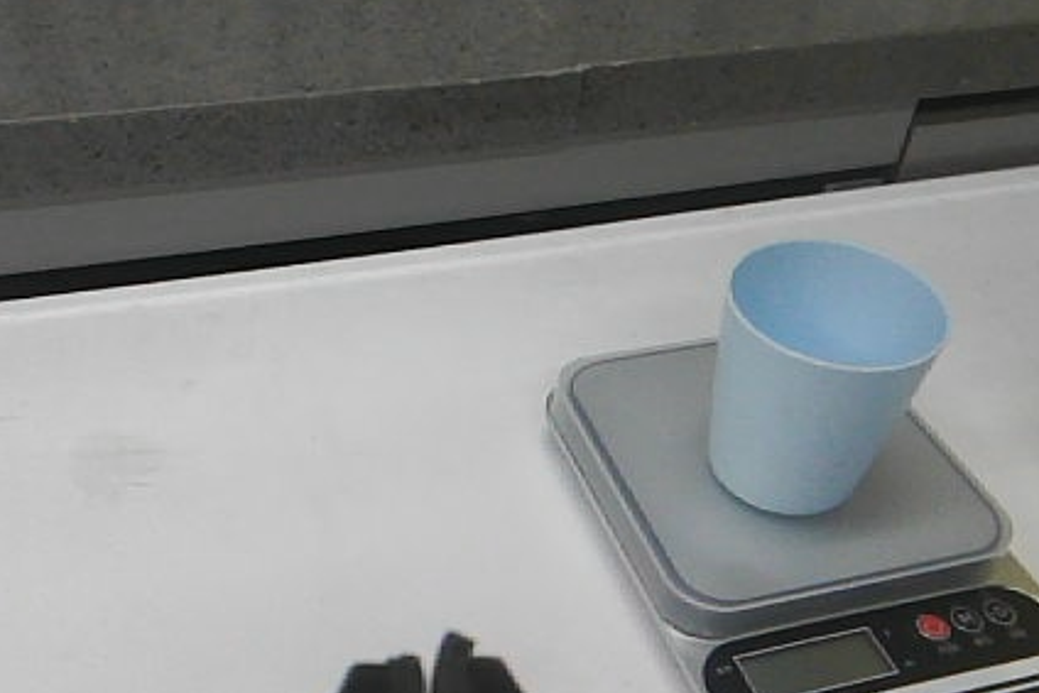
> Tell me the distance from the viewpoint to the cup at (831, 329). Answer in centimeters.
45.9 cm
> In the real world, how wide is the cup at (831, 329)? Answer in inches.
2.7 in
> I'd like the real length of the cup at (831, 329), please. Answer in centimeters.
10.0 cm
